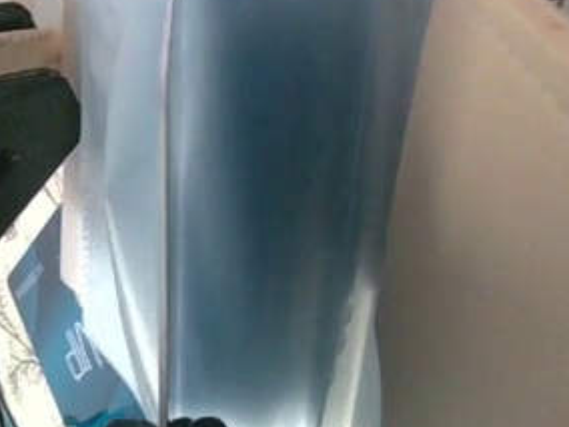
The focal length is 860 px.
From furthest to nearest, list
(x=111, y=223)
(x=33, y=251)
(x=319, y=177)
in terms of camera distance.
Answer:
1. (x=33, y=251)
2. (x=111, y=223)
3. (x=319, y=177)

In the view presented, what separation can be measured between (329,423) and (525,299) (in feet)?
0.13

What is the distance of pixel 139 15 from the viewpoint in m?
0.12

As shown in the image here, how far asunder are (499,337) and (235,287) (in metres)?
0.04

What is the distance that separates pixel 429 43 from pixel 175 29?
0.119ft

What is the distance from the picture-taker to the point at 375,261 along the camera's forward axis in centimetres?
10.6

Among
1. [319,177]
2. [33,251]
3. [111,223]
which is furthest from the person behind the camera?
[33,251]

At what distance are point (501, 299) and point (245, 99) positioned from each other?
0.04 m

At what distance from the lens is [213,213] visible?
11.7 cm

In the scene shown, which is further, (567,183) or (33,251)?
(33,251)

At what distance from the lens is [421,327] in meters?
0.10

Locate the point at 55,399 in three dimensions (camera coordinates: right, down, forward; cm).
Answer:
(-6.4, 5.2, 23.7)

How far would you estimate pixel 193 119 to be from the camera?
0.12 m

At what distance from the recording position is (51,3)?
0.17 meters

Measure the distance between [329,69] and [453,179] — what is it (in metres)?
0.02

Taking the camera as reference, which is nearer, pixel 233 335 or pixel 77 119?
pixel 233 335

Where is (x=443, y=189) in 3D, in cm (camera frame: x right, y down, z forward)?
(1.7, -0.3, 9.5)

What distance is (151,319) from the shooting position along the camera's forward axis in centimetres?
13.1

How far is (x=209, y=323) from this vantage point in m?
0.12

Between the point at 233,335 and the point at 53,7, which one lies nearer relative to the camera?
the point at 233,335

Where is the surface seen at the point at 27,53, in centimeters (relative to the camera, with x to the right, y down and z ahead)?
(-5.0, -3.1, 16.1)

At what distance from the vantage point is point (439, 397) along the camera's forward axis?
0.334 ft
